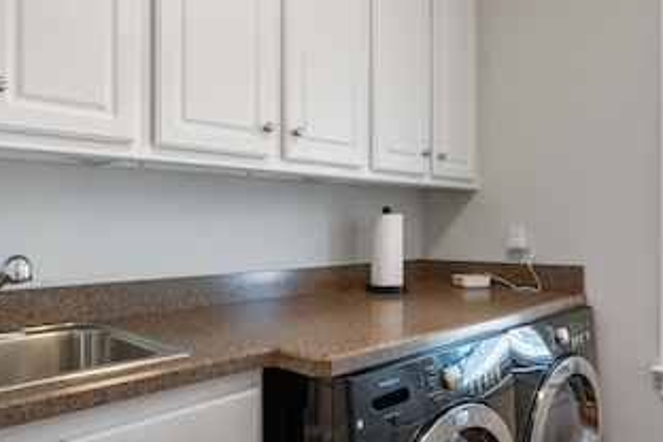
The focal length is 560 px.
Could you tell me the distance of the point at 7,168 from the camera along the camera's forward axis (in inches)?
58.1

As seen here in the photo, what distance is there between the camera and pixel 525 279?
237 cm

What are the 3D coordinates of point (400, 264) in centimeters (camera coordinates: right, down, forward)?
(27, 17, 221)

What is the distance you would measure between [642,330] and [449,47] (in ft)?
4.42

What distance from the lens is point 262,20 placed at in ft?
5.34

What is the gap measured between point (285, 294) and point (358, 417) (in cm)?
102

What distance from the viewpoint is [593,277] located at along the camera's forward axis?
2.19 metres

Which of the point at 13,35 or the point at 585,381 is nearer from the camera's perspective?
the point at 13,35

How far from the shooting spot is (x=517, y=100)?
241 centimetres

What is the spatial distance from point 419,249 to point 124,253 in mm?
1492

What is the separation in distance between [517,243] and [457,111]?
618 millimetres

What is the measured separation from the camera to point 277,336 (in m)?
1.35

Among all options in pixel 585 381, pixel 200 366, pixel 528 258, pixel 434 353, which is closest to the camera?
pixel 200 366

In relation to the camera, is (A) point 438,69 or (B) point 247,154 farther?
(A) point 438,69

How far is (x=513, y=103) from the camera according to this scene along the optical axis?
2.42m

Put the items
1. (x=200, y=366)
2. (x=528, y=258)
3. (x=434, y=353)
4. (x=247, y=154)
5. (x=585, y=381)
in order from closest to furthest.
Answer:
(x=200, y=366), (x=434, y=353), (x=247, y=154), (x=585, y=381), (x=528, y=258)

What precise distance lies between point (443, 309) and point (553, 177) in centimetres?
89

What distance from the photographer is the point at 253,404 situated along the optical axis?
1202mm

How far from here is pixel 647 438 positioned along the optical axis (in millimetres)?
2047

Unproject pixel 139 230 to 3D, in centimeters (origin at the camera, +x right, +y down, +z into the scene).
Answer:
(-60, 3, 174)

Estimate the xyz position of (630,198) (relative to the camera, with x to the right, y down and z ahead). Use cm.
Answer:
(113, -8, 210)

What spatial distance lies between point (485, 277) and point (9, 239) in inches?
68.4
